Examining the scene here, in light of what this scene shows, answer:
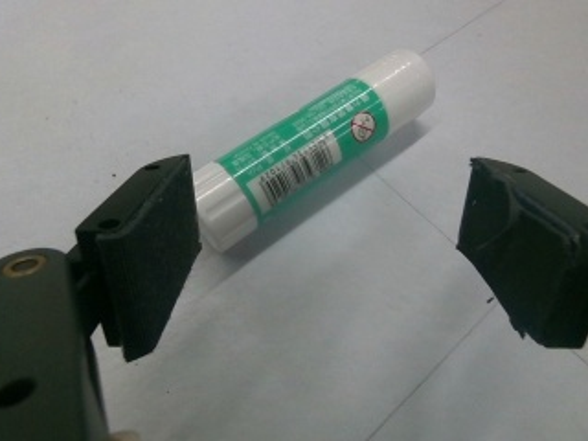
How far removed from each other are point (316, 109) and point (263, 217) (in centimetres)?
4.0

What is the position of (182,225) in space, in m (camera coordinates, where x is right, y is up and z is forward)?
(-0.027, -0.001, 0.098)

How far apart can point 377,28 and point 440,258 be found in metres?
0.118

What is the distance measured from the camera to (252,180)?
0.389 feet

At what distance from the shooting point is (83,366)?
0.055m

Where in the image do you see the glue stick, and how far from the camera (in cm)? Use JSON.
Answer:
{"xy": [309, 151], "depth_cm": 12.5}

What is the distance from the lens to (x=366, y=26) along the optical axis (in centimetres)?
18.8

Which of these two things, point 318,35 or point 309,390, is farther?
point 318,35

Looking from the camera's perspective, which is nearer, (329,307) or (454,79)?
(329,307)

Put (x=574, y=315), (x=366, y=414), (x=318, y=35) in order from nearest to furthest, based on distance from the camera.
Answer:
(x=574, y=315) < (x=366, y=414) < (x=318, y=35)

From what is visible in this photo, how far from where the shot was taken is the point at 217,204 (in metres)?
0.116

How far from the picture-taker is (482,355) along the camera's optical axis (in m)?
0.118

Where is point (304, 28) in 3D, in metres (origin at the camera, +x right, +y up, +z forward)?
(0.005, 0.091, 0.188)

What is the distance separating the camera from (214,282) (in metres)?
0.130

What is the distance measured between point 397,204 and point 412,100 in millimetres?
37

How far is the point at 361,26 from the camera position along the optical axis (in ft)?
0.617

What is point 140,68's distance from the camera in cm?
17.6
